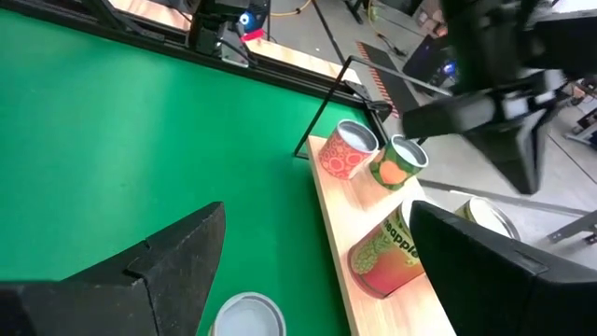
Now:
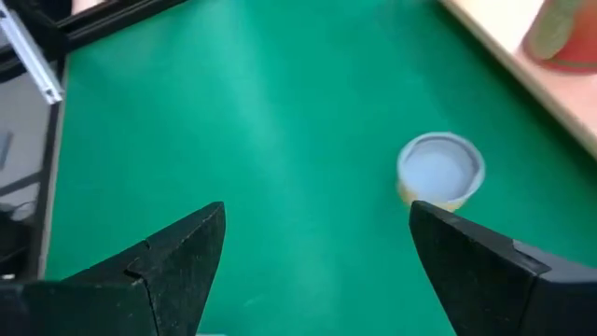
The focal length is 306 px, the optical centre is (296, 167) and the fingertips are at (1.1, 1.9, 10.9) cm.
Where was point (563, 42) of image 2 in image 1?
[369, 268]
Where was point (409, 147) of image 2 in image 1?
[236, 299]
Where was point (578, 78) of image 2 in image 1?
[370, 298]
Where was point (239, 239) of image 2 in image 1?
out of view
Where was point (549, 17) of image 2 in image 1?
[367, 247]
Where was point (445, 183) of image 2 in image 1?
out of view
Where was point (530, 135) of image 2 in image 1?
[328, 326]
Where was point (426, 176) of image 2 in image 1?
[237, 333]
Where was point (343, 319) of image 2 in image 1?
out of view
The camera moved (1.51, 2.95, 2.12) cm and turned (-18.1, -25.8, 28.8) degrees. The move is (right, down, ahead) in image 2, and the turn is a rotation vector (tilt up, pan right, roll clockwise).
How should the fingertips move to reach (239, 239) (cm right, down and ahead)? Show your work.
Match in image 1: out of view, so can't triangulate
Depth ~ 29.4 cm
Right of the camera = (x - centre x) * depth / focal length = (239 - 296) * 29.4 / 306 = -5.5 cm
Down from the camera = (y - centre y) * depth / focal length = (239 - 167) * 29.4 / 306 = 6.9 cm
From the fingertips = (right, down, depth) - fingertips = (-5.5, 6.9, 29.4) - (1.1, 1.9, 10.9) = (-6.6, 5.0, 18.5) cm
Between the fingers? no
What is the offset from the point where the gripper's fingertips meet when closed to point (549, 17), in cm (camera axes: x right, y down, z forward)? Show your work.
Match in image 1: (367, 247)
Lens distortion: too large to triangulate
Depth ~ 23.7 cm
Right of the camera ~ 19.9 cm
Down from the camera ~ -11.8 cm
From the fingertips = (right, down, depth) - fingertips = (19.9, -11.8, 23.7) - (1.1, 1.9, 10.9) = (18.8, -13.7, 12.8) cm
Between the fingers? no
